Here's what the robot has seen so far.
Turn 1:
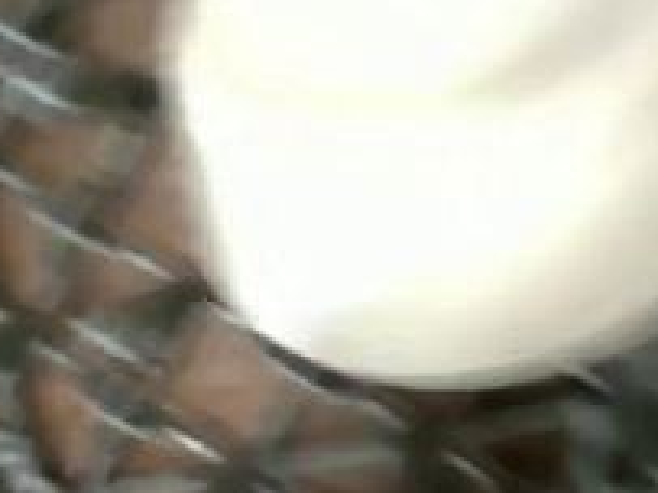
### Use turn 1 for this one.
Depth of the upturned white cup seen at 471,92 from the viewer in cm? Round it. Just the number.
18

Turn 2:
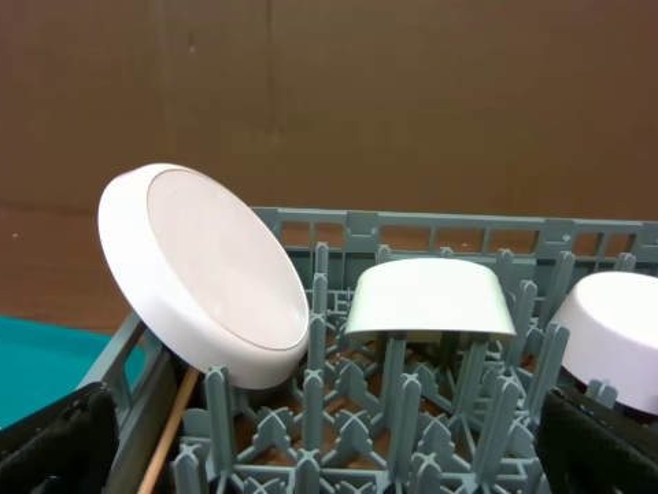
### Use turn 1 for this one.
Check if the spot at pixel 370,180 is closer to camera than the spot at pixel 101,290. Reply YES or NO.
YES

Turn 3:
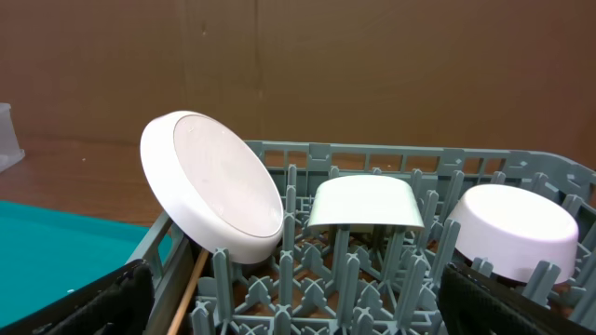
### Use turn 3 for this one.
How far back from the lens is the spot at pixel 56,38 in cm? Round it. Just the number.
60

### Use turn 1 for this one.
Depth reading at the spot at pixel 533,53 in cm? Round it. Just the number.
18

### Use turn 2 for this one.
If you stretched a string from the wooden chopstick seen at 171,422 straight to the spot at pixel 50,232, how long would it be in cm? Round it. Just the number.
45

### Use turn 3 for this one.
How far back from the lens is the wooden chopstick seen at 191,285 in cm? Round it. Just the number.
29

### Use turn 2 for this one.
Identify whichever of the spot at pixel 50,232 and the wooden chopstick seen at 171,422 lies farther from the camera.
spot at pixel 50,232

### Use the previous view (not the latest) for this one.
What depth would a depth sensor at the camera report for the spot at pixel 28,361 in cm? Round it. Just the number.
38

